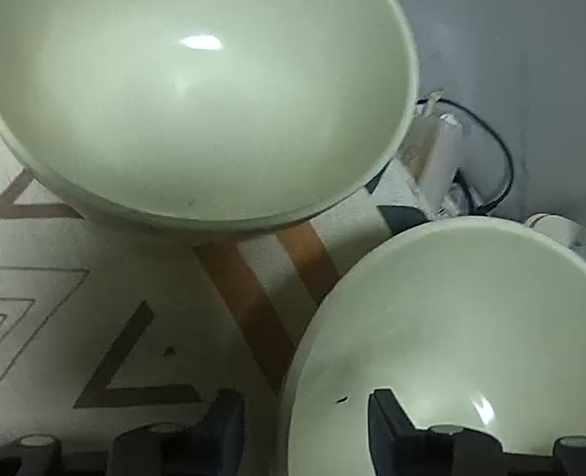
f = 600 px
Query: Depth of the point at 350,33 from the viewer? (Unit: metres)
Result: 0.220 metres.
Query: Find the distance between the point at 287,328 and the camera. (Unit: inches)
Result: 8.8 inches.
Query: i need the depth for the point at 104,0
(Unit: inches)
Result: 8.6 inches.
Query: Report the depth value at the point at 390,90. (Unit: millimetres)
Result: 202 millimetres.
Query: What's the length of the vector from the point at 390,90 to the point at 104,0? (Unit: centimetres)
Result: 11.9 centimetres.
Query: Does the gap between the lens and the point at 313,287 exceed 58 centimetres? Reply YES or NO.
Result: NO.
